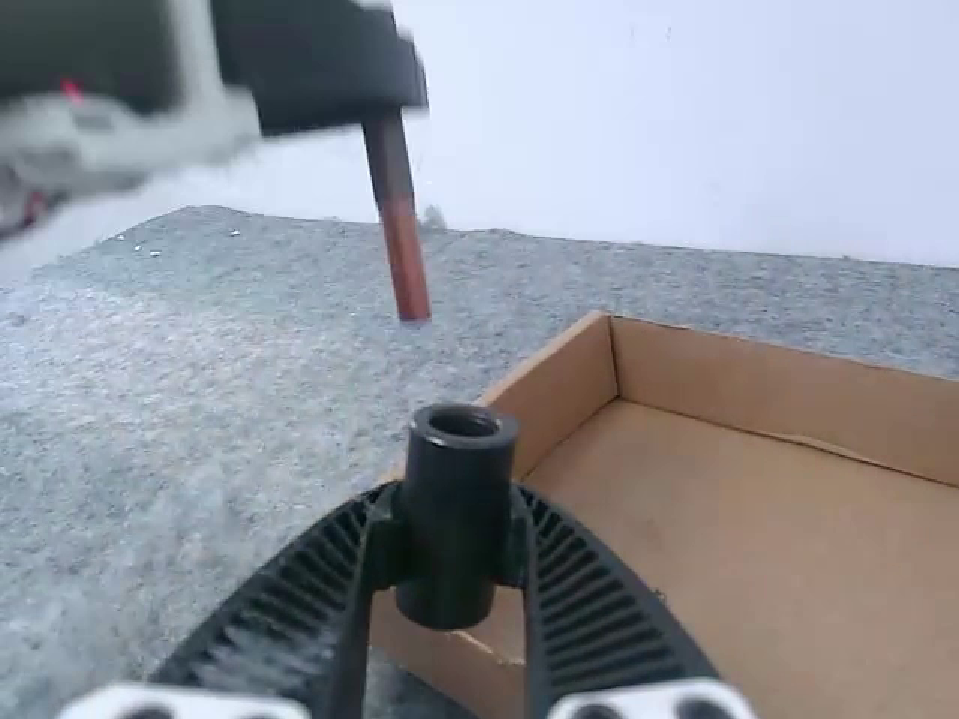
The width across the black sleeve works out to 1.9 centimeters.
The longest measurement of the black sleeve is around 3.8 centimeters.
